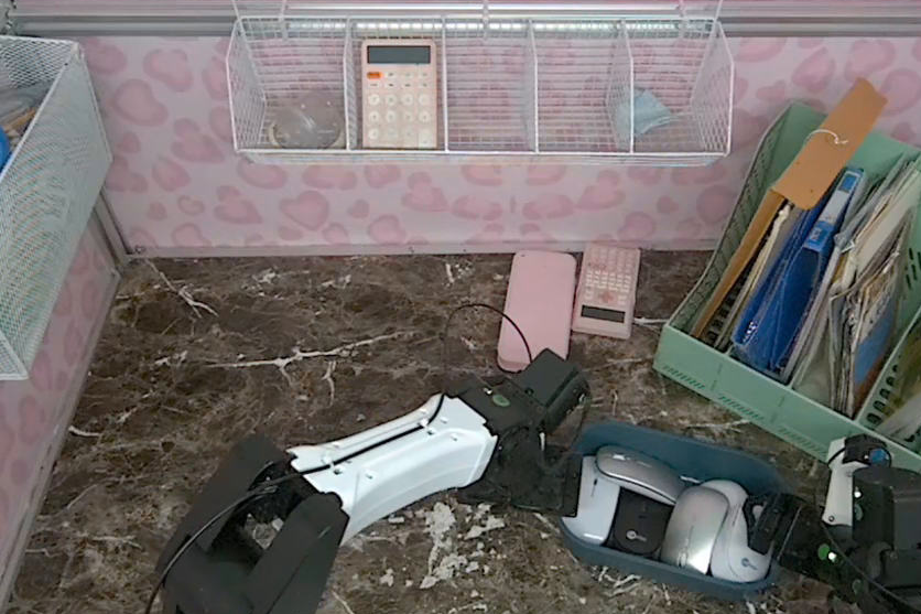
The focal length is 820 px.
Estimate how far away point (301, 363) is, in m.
1.10
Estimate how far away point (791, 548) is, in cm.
78.8
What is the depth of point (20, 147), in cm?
78.9
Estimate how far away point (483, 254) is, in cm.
123.1
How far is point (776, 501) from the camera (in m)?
0.80
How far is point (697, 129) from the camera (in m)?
1.02
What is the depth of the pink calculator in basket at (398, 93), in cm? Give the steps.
True span ≈ 13.3 cm
Opposite edges: (398, 35), (398, 151)
Apparent span = 151 - 35 = 116 px
Depth = focal length * true span / apparent span = 820 * 13.3 / 116 = 94.0 cm
